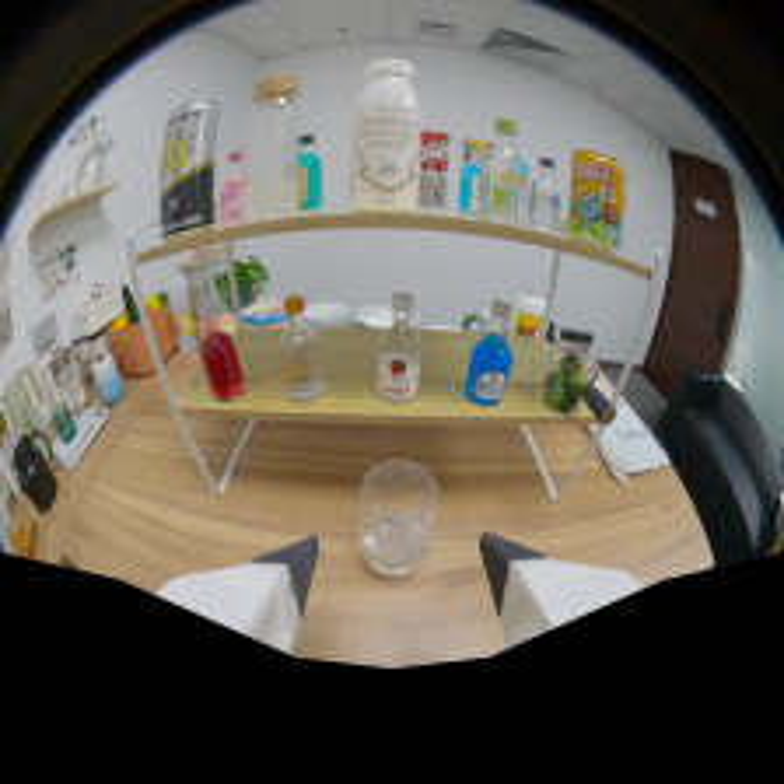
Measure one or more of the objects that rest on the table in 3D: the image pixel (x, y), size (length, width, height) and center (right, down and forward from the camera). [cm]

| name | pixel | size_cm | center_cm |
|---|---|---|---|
| clear drinking glass | [397, 498] | [6.9, 6.4, 13.4] | [0.4, 13.4, 27.0] |

